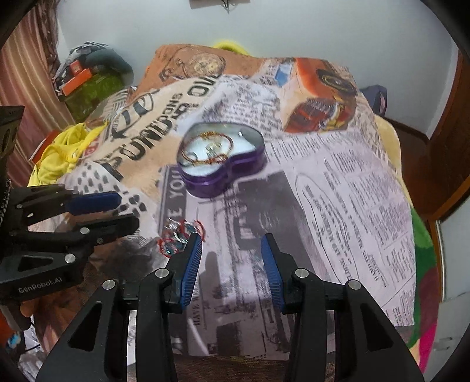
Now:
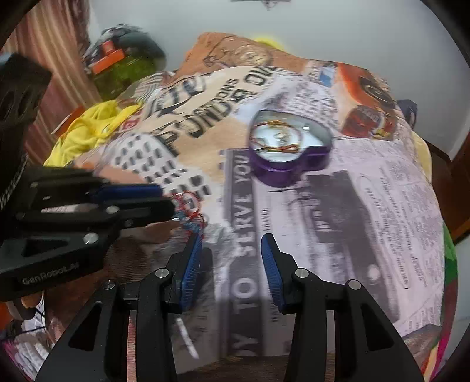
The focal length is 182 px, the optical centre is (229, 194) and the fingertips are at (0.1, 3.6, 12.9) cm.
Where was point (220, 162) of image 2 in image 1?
[157, 180]
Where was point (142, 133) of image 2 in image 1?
[94, 162]
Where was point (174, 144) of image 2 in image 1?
[117, 169]
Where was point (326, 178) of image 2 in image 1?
[259, 183]
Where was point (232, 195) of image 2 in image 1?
[165, 211]
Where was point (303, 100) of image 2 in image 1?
[244, 104]
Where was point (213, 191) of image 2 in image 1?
[149, 208]
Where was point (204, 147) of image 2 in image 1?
[144, 167]
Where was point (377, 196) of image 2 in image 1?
[317, 194]
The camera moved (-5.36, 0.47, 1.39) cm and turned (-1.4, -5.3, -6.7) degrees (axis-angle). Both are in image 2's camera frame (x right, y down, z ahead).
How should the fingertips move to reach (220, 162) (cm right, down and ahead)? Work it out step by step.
In image 1: (157, 180)
Lens distortion: too large to triangulate
Depth by eye ≈ 19.8 cm
Right of the camera = (x − centre x) × depth ÷ focal length = (220 − 229) × 19.8 ÷ 182 = -1.0 cm
Down from the camera = (y − centre y) × depth ÷ focal length = (162 − 194) × 19.8 ÷ 182 = -3.5 cm
Offset = (right, down, depth) − fingertips = (-1.0, -3.5, 19.8) − (0.1, 3.6, 12.9) = (-1.1, -7.1, 6.9) cm
Between the fingers? no
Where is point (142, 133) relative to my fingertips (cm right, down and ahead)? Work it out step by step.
In image 1: (94, 162)
Lens distortion: too large to triangulate
Depth by eye ≈ 19.4 cm
Right of the camera ≈ -10.5 cm
Down from the camera ≈ -7.4 cm
Offset = (right, down, depth) − fingertips = (-10.5, -7.4, 19.4) − (0.1, 3.6, 12.9) = (-10.6, -11.0, 6.5) cm
Between the fingers? no
